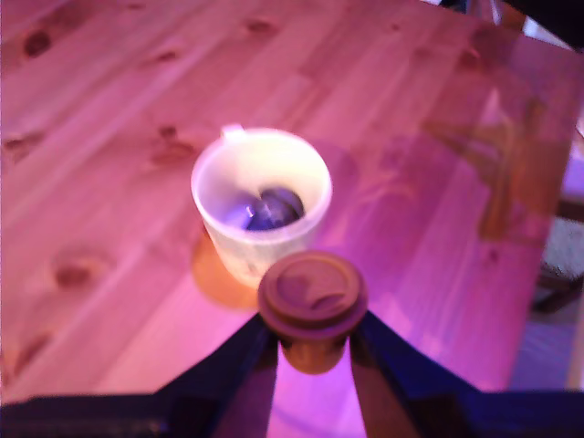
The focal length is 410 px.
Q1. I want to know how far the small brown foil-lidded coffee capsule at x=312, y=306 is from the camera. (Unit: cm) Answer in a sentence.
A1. The small brown foil-lidded coffee capsule at x=312, y=306 lies at roughly 9.8cm from the camera.

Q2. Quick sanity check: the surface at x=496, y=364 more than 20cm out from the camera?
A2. Yes

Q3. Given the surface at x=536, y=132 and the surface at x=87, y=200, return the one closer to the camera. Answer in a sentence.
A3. Checking the surface at x=536, y=132 against the surface at x=87, y=200, the one with less depth is the surface at x=87, y=200.

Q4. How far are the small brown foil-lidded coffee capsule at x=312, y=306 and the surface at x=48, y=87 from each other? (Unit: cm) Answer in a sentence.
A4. As the crow flies, the small brown foil-lidded coffee capsule at x=312, y=306 to the surface at x=48, y=87 is 40.2cm.

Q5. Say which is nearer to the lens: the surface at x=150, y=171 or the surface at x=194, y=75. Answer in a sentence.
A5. Of the two, the surface at x=150, y=171 and the surface at x=194, y=75, the one nearest the camera is the surface at x=150, y=171.

